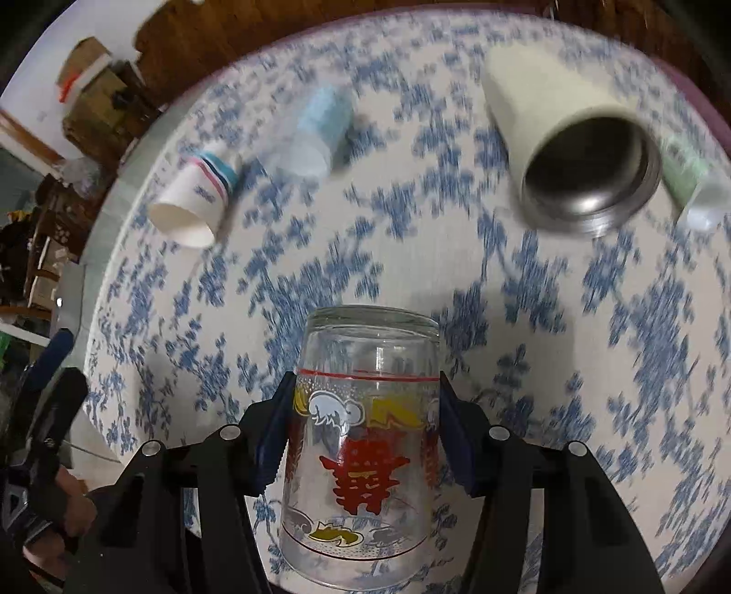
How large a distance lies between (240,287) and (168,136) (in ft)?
1.79

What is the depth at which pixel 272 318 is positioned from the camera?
0.18 metres

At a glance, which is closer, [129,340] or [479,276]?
[479,276]

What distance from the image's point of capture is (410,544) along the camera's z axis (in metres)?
0.07

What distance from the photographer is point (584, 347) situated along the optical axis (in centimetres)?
11.7

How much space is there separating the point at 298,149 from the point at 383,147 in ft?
0.22

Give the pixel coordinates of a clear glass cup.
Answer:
(366, 439)

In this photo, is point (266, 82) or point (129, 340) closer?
point (129, 340)

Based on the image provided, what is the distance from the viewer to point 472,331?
0.459 ft

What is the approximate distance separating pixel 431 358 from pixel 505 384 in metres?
0.06

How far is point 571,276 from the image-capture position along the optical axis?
129 mm

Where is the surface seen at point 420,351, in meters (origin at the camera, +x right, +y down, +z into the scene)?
(0.019, 0.014, 0.091)

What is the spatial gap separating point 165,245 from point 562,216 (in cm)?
36.8

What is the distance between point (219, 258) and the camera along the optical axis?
21.6cm

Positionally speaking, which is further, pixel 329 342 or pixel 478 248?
pixel 478 248

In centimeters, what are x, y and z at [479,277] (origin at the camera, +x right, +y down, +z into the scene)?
(6.4, -1.7, 14.7)

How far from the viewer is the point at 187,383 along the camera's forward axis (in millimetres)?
189

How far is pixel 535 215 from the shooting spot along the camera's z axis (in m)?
0.13
